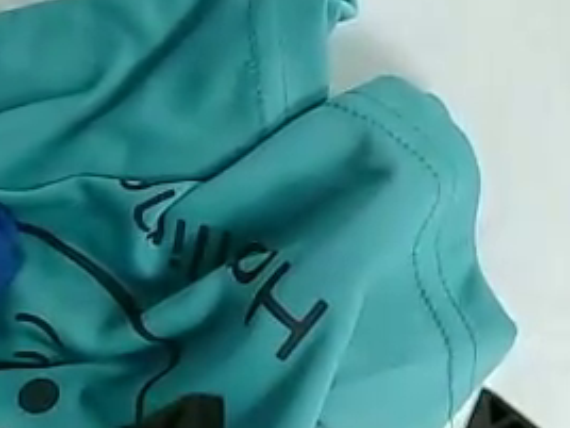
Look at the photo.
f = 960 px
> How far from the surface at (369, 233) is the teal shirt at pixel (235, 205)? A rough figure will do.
4 centimeters.
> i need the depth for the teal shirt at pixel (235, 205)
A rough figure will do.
24 centimeters.
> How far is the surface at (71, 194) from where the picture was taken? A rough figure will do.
26 centimeters.
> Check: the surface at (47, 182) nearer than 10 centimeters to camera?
No.
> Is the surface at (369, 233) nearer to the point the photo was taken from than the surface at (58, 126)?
Yes.
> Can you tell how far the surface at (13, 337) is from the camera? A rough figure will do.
26 centimeters.
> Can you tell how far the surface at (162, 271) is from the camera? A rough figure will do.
25 centimeters.
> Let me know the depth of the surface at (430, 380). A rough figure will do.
23 centimeters.
